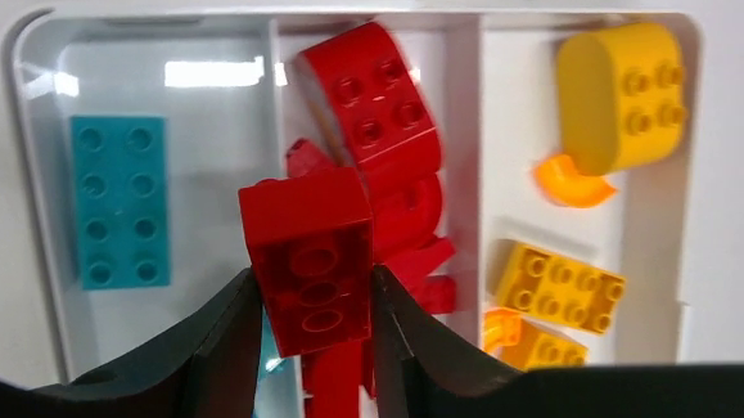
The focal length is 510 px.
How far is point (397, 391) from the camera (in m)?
0.085
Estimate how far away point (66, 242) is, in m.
0.189
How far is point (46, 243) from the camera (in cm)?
18.8
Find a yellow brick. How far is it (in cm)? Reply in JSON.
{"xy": [620, 73], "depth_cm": 20.0}
